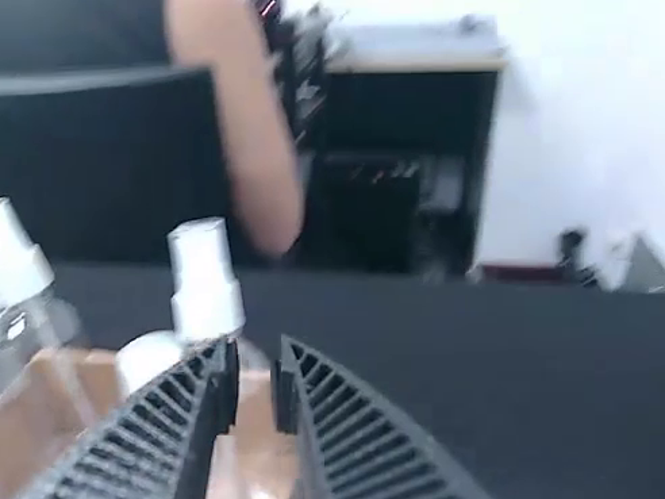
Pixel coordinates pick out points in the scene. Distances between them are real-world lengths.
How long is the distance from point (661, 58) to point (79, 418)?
1.406 metres

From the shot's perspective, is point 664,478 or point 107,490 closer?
point 107,490

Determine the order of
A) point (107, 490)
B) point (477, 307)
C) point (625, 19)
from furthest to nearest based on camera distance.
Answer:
point (625, 19), point (477, 307), point (107, 490)

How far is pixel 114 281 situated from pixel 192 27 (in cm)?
23.3

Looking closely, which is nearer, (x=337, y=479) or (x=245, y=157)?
(x=337, y=479)

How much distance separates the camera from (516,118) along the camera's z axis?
1.556m

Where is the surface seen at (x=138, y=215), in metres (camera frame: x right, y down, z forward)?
(-0.194, -0.034, 0.603)

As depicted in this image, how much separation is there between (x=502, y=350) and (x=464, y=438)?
0.257ft

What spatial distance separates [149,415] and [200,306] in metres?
0.129

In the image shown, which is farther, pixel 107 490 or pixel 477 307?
pixel 477 307

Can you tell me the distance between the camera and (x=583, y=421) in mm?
332

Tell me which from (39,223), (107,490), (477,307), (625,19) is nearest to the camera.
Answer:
(107,490)

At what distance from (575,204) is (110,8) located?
1.365 metres

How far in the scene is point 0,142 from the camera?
0.528 meters

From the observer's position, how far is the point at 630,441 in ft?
1.049

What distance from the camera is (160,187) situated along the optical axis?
1.928ft

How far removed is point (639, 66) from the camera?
1.403 meters

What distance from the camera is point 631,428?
32.8 centimetres

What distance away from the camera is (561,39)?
1457 mm

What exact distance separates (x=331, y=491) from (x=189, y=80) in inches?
19.47

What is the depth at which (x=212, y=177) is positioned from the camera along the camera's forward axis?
612 mm

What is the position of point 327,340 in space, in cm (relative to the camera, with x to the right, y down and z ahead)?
(-0.3, 5.9, 39.6)

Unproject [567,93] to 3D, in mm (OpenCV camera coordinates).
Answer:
(559, -372, 1506)
